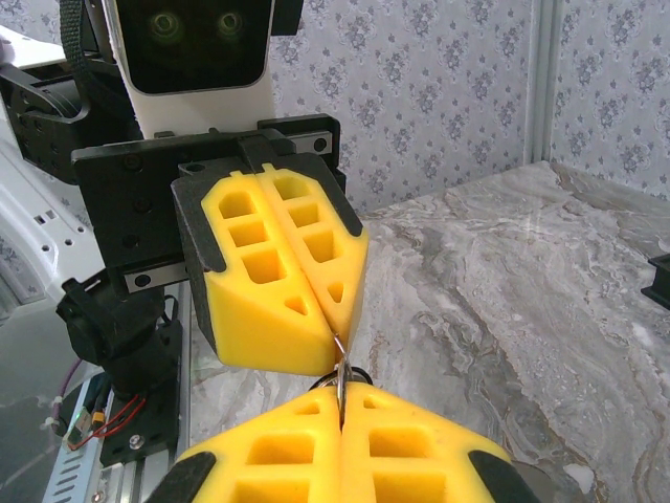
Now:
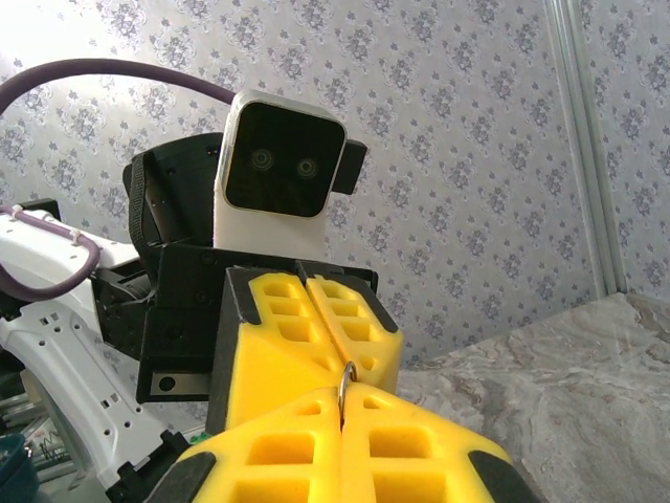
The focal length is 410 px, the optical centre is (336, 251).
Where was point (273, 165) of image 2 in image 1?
moved
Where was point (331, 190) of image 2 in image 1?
moved
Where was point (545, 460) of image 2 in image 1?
[476, 287]
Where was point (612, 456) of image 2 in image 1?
[530, 282]
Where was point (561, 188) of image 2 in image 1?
[515, 49]
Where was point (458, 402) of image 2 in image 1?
[399, 245]
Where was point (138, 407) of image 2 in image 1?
[80, 227]
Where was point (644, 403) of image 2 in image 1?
[558, 245]
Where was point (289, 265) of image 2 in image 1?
moved
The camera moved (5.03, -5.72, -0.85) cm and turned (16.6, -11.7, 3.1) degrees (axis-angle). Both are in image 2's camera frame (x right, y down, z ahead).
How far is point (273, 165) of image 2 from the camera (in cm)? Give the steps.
Match in image 1: it moved, so can't triangulate
Depth by eye ≈ 16.0 cm
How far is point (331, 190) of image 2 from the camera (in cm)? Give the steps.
Match in image 1: it moved, so can't triangulate
Depth by eye ≈ 17.2 cm
